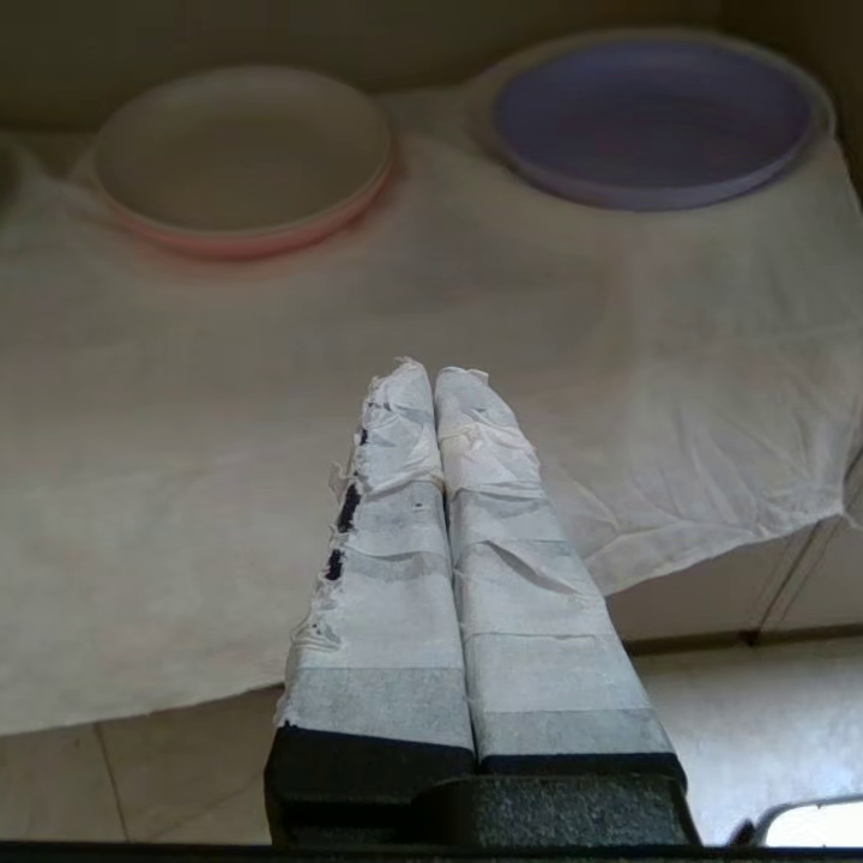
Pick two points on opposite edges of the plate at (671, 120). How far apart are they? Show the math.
True span ≈ 23.1 cm
Edge pixels: (473, 128), (829, 115)
Apparent span = √((829 − 473)² + (128 − 115)²) = 356 px
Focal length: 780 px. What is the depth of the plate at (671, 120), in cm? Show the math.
Depth = focal length × true span ÷ apparent span = 780 × 23.1 ÷ 356 = 50.6 cm
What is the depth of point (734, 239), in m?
0.461
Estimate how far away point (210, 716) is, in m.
0.797
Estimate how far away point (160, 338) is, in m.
0.459
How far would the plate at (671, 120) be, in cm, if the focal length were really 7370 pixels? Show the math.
Depth = focal length × true span ÷ apparent span = 7370 × 23.1 ÷ 356 = 478.2 cm
